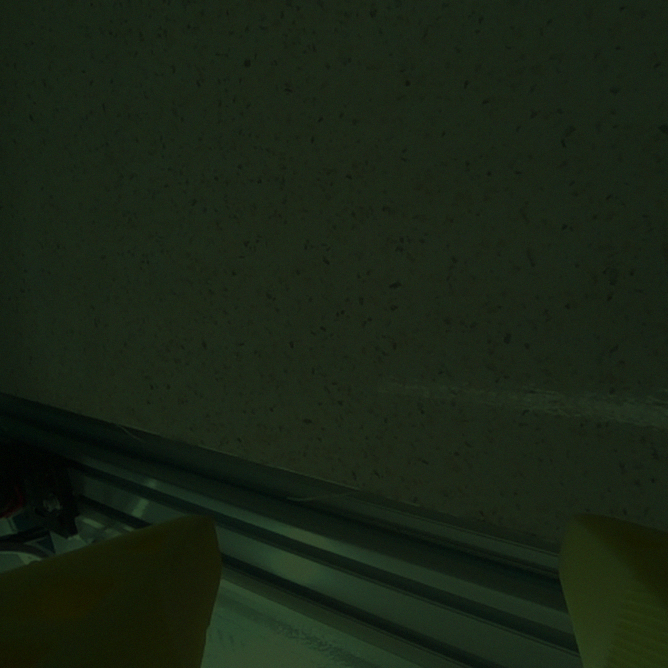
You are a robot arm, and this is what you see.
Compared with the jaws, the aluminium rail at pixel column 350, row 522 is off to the left.
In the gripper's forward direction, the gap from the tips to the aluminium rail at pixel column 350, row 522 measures 13 cm.
